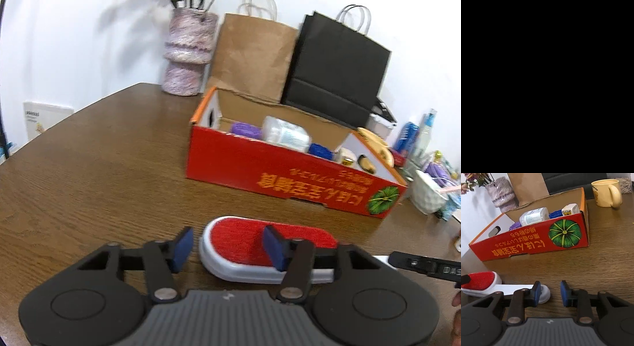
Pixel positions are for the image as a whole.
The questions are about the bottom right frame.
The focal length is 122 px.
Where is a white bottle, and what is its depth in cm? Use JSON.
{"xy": [534, 217], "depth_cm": 35.9}
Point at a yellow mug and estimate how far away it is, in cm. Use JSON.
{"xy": [607, 192], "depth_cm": 29.4}
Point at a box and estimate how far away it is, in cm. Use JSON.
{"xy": [534, 242], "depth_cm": 24.0}
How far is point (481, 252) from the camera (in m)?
0.31
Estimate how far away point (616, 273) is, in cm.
15.6
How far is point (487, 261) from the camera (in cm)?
32.9
